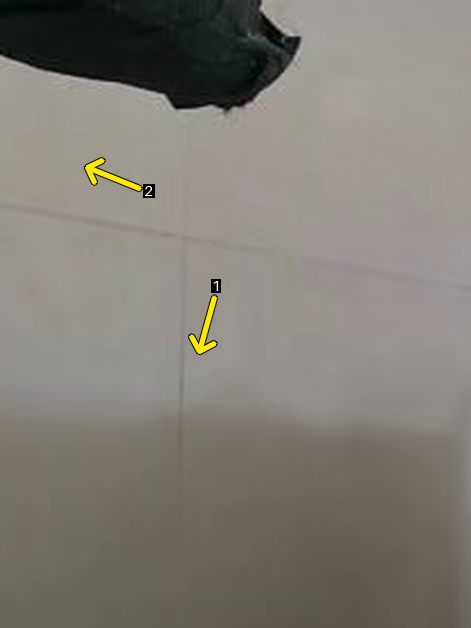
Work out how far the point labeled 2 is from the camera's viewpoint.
93.8 centimetres
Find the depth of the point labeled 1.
99.4 centimetres
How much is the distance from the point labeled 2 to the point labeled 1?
22.1 centimetres
